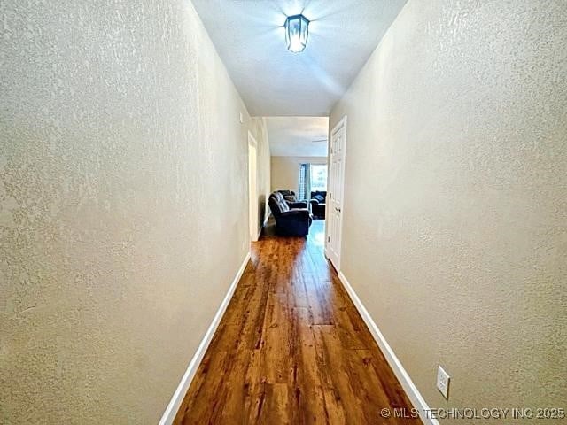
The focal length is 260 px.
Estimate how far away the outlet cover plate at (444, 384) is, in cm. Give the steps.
Edges: (439, 365), (446, 399)
Real size ≈ 15.4 cm
Apparent size = √((446 - 439)² + (399 - 365)²) = 35 px
Depth = focal length · real size / apparent size = 260 · 15.4 / 35 = 114.4 cm
